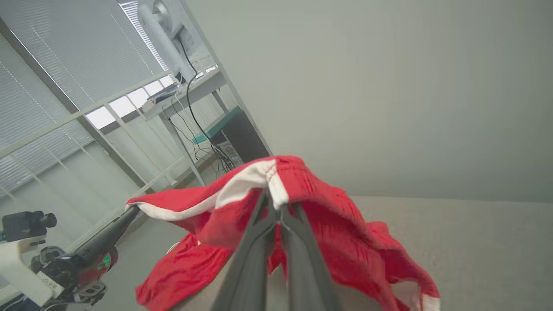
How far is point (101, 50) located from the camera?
1658 millimetres

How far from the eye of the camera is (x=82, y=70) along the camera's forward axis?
158.7 cm

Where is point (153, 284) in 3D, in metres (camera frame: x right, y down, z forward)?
(-0.271, 0.289, 0.463)

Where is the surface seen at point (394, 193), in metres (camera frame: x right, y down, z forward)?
(0.380, 0.125, 0.676)

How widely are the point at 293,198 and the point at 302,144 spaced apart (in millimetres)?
679

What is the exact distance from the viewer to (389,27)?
0.432 m

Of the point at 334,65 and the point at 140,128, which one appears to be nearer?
the point at 334,65

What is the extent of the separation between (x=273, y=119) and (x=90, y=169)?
68.87 inches

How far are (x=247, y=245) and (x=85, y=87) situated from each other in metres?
2.194

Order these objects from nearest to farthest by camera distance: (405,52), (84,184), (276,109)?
1. (405,52)
2. (276,109)
3. (84,184)

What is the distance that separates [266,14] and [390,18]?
0.295 m

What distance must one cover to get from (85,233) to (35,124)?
2.909 feet

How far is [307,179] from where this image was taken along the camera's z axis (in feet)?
0.321

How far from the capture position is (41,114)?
57.58 inches

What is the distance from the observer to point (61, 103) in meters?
1.526

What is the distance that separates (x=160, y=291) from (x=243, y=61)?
64.8 cm

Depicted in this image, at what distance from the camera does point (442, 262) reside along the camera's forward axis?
11.36 inches

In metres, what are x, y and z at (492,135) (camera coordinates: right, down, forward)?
(0.473, -0.041, 0.448)

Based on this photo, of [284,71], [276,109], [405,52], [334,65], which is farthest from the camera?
[276,109]

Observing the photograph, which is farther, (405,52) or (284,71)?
(284,71)

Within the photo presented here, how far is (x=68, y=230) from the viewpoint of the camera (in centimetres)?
157.0

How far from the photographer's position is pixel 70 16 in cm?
149.8
